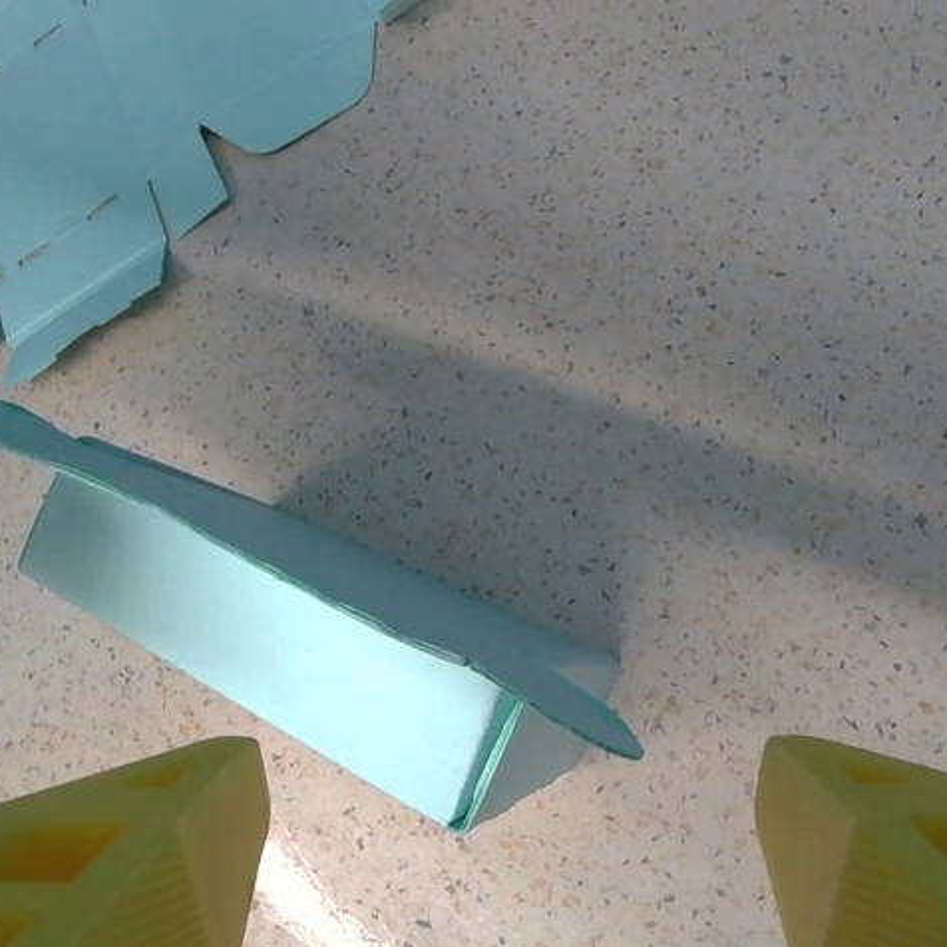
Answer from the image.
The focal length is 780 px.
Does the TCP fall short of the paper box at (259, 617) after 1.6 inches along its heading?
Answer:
Yep.
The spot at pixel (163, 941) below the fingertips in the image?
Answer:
Yep.
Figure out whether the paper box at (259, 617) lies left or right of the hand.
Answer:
Left.
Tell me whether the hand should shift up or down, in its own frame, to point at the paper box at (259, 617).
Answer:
Down.
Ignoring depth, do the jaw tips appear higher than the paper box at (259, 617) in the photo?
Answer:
Nope.
